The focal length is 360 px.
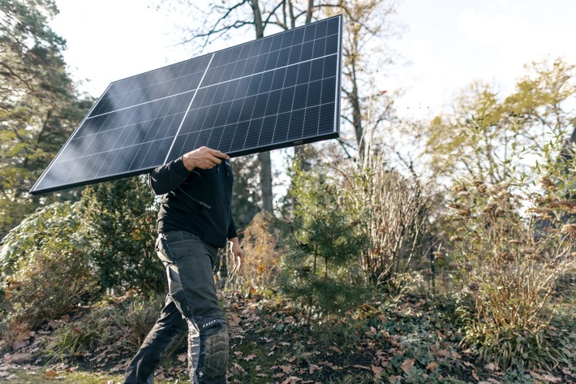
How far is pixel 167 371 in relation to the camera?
3.45 meters

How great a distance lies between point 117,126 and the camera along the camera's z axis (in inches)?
174

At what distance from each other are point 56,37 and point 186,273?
13585 millimetres

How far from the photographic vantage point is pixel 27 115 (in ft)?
40.3

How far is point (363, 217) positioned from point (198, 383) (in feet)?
8.30

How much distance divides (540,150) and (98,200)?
5.72m

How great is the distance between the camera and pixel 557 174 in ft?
11.7

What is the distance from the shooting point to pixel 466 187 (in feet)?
13.7

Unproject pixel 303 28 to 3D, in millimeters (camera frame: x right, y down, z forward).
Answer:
(185, -2007, 4418)

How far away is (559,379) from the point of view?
3.27 meters

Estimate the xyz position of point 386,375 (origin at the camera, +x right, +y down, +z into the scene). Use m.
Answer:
(0.87, 1.61, 3.16)

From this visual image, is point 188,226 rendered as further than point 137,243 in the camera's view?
No

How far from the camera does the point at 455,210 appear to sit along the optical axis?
13.5 feet

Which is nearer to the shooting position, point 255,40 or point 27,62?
point 255,40

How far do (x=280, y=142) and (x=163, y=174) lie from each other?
0.86 metres

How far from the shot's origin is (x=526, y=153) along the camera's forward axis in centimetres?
384

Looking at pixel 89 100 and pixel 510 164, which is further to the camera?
pixel 89 100

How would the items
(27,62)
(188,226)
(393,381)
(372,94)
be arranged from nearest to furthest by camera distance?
1. (188,226)
2. (393,381)
3. (372,94)
4. (27,62)

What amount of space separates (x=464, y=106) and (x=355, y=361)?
17067 millimetres

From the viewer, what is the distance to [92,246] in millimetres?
5324

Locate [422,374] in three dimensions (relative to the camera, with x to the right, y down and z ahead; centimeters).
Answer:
(117, 159, 312)

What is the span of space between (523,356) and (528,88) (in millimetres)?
13332

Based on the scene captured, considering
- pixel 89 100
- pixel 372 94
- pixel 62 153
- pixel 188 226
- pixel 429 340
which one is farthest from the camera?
pixel 89 100
